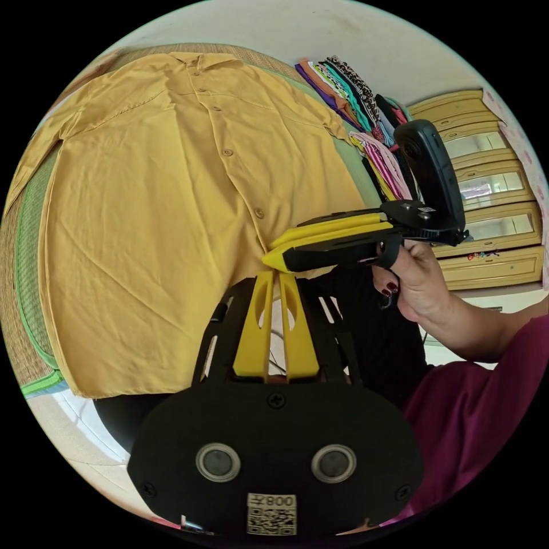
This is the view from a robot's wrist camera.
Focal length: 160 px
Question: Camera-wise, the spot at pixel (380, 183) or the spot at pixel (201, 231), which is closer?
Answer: the spot at pixel (201, 231)

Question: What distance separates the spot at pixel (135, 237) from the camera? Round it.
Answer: ~14 cm

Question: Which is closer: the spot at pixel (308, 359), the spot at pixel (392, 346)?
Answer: the spot at pixel (308, 359)

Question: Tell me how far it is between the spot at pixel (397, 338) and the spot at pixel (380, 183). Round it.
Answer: ~59 cm

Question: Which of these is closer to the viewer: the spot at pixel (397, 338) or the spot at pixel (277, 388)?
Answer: the spot at pixel (277, 388)

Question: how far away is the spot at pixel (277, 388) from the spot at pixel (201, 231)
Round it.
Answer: ~18 cm

